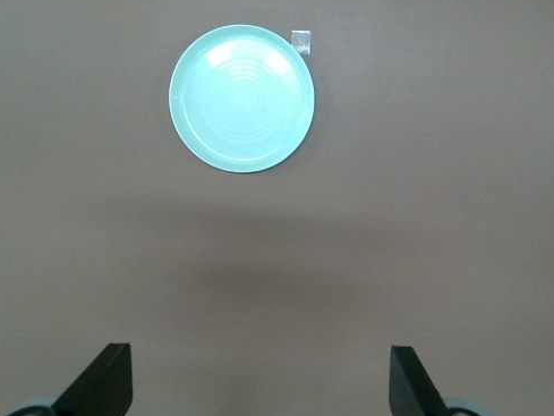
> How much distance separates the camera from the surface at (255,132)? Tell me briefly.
The surface at (255,132) sits 57.1 cm from the camera.
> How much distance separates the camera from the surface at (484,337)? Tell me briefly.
The surface at (484,337) sits 62.0 cm from the camera.
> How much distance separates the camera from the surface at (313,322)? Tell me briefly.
The surface at (313,322) sits 62.4 cm from the camera.
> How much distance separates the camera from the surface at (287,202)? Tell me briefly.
The surface at (287,202) sits 59.2 cm from the camera.
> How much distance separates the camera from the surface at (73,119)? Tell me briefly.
The surface at (73,119) sits 57.9 cm from the camera.
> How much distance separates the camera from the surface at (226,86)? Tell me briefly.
The surface at (226,86) sits 56.1 cm from the camera.
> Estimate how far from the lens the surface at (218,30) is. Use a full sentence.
The camera is separated from the surface at (218,30) by 53.8 cm.
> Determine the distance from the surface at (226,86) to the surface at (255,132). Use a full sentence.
In the real scene, the surface at (226,86) and the surface at (255,132) are separated by 6.9 cm, point to point.
